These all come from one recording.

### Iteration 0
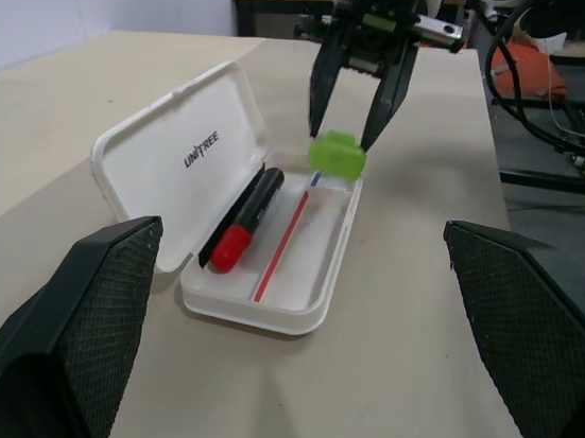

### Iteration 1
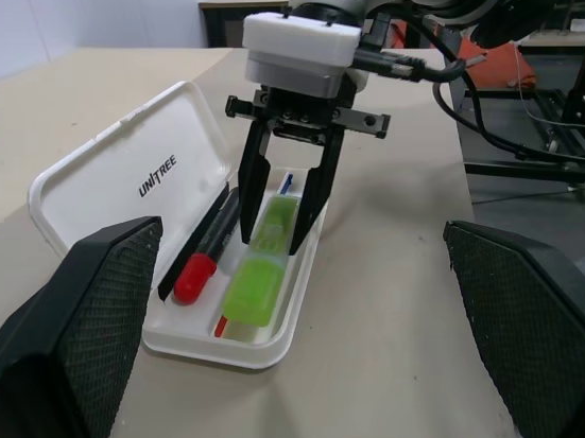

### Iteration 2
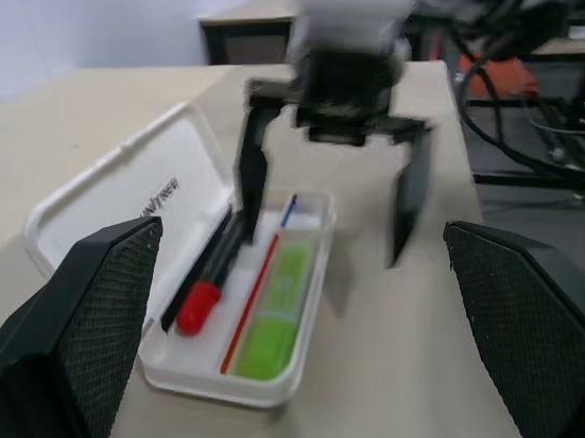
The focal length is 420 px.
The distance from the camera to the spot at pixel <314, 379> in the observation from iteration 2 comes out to 20 cm.
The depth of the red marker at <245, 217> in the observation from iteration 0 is 25 cm.
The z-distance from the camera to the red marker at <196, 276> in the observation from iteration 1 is 23 cm.
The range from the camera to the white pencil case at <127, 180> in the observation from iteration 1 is 21 cm.
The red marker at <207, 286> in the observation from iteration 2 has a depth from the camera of 24 cm.
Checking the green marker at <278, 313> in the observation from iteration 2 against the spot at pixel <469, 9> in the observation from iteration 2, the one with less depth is the green marker at <278, 313> in the observation from iteration 2.
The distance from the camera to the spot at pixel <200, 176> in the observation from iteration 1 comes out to 28 cm.
